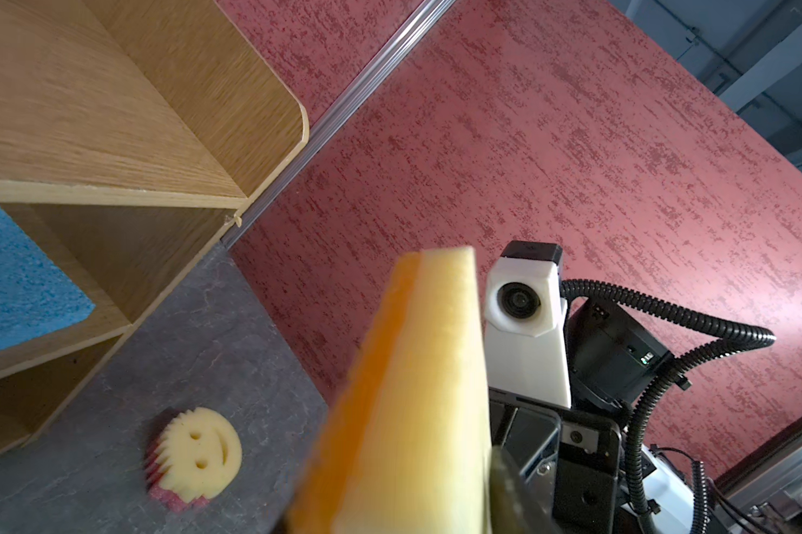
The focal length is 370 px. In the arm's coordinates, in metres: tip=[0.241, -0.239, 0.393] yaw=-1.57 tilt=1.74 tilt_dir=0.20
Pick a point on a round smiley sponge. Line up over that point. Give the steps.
Round smiley sponge: at (194, 465)
Where the gripper would land: below the picture
Error right in the picture ≈ 0.003 m
Error up in the picture ≈ 0.290 m
Picture right, in the arm's axes = (cos(yaw), sin(yaw)) = (cos(-1.57), sin(-1.57)) = (0.001, -1.000)
Picture up, in the arm's axes = (-sin(yaw), cos(yaw)) = (1.000, 0.001)
Move = error right · picture right + error up · picture up = 0.003 · (0.001, -1.000) + 0.290 · (1.000, 0.001) = (0.290, -0.003) m
Target = tip + move = (0.241, -0.239) + (0.290, -0.003) = (0.531, -0.242) m
Distance to move = √(0.290² + (-0.003)²) = 0.290 m
Lined up already (within 0.02 m)? 0.290 ≥ 0.02, so no
